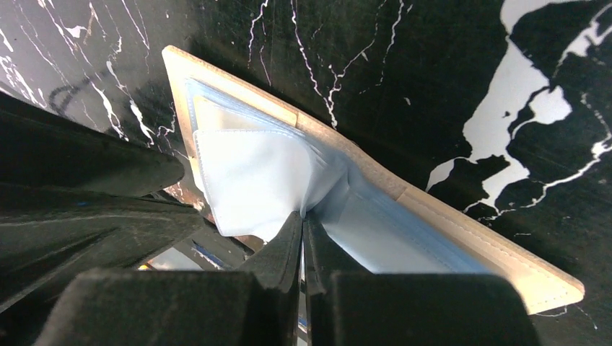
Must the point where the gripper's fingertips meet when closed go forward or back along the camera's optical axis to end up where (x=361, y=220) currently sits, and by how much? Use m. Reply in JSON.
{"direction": "back", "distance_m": 0.032}

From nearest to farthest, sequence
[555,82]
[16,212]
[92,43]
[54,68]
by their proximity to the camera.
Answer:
1. [555,82]
2. [16,212]
3. [92,43]
4. [54,68]

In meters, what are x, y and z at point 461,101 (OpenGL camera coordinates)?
(0.038, 0.018, -0.077)

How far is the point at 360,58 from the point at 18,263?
12.1 cm

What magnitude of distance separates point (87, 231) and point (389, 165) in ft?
0.34

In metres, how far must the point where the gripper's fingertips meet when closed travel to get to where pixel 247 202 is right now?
0.03

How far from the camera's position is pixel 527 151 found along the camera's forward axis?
76 millimetres

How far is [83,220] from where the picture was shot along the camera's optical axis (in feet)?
0.33

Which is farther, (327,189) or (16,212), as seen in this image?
(327,189)

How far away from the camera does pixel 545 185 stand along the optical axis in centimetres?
7.9

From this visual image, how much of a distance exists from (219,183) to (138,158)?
0.127ft

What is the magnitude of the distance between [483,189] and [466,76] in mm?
35

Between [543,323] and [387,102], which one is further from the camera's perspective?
[543,323]

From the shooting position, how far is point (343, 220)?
12.3cm

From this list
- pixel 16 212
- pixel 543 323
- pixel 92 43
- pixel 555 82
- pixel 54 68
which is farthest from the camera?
pixel 54 68

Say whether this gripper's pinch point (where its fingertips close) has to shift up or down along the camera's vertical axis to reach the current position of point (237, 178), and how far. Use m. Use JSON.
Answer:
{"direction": "up", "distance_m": 0.018}

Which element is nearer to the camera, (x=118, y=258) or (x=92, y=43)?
(x=118, y=258)

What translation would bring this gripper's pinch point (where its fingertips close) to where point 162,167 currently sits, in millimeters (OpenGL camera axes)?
(-70, 23, -6)

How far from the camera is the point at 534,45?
0.201 feet

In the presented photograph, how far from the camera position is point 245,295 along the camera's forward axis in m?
0.03

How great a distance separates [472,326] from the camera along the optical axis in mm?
30

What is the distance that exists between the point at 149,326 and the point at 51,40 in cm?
22.3

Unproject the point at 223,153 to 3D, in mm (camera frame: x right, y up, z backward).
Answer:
(-36, 10, -134)

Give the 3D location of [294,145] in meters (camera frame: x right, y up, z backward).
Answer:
(-0.004, 0.011, -0.113)

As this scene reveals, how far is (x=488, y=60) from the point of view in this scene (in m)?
0.07

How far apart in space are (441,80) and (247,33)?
0.06m

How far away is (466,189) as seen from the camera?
0.306 feet
